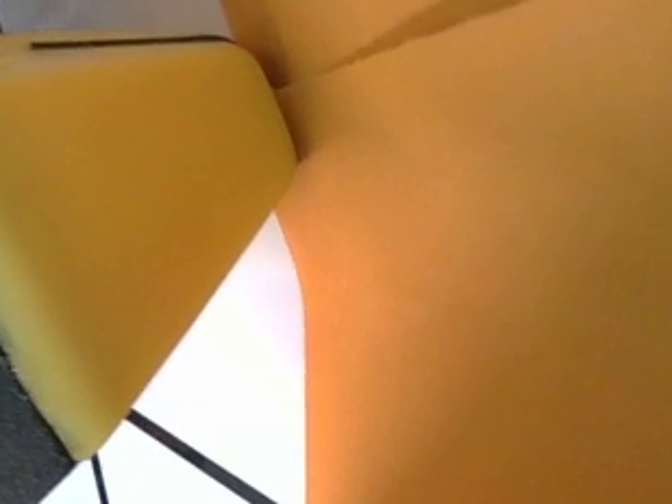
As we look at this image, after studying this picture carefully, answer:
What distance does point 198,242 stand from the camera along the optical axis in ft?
0.267

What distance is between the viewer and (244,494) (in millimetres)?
129

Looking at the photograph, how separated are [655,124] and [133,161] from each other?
4.2 centimetres

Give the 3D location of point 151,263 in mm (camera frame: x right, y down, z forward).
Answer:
(-17, 1, 77)

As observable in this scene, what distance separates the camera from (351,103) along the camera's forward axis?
0.284 feet

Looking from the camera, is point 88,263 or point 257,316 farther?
point 257,316

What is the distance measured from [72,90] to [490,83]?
0.035 m

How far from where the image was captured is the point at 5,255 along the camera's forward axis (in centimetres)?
6.6

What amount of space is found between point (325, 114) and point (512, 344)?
0.030 meters

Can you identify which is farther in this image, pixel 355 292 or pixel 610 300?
pixel 355 292

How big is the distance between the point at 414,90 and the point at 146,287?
0.030 metres

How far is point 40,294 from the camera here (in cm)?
6.8

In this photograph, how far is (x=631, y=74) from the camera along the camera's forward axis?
0.066 m

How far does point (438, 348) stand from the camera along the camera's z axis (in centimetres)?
8.9

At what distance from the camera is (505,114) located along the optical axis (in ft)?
0.245

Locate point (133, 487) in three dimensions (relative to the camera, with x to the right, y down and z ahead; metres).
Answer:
(-0.039, 0.046, 0.160)

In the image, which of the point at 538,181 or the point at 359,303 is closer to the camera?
the point at 538,181

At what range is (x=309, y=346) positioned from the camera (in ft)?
0.343

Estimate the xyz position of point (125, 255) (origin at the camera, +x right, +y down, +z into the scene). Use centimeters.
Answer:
(-1.9, 0.0, 7.4)

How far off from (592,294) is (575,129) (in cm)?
1.4
